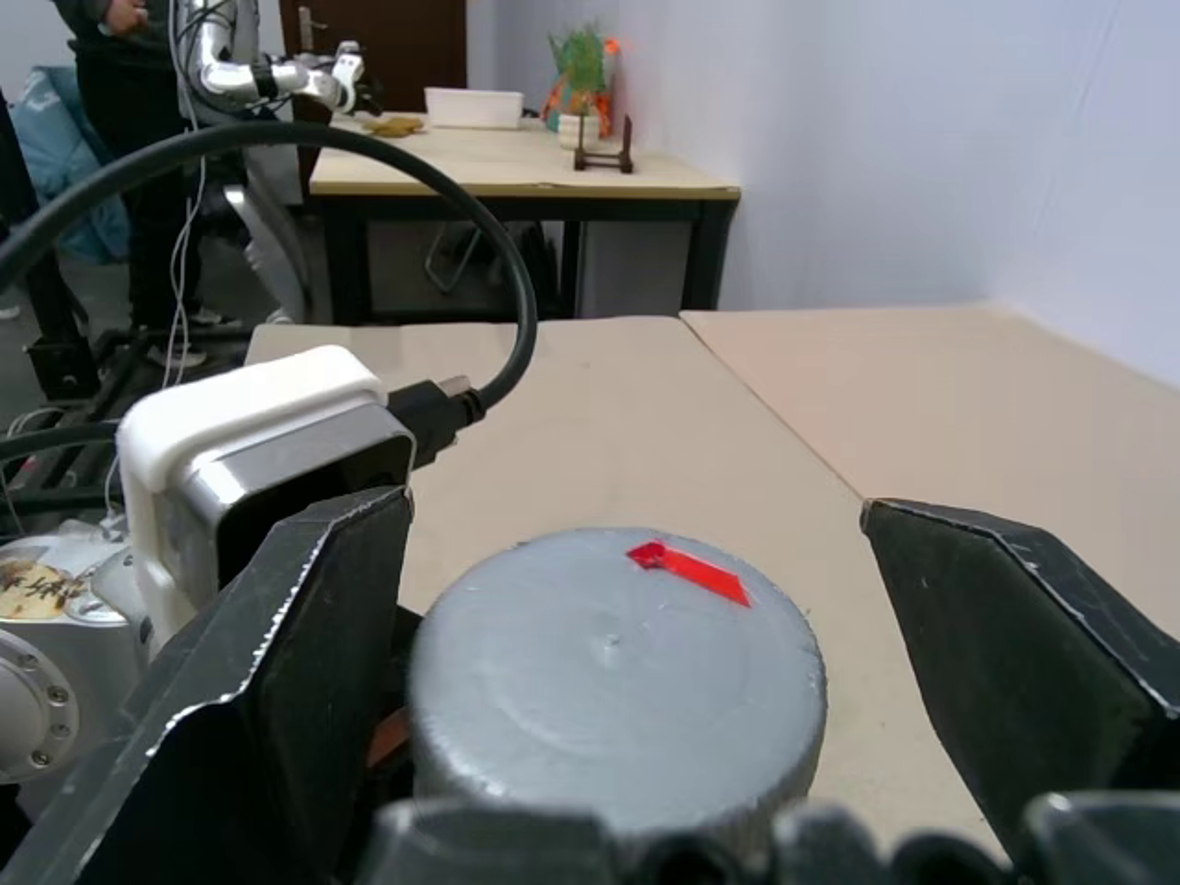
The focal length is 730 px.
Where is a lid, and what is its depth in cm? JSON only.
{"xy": [614, 662], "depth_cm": 7.6}
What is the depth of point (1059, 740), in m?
0.07
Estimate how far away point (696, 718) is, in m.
0.07
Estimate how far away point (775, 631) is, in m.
0.08
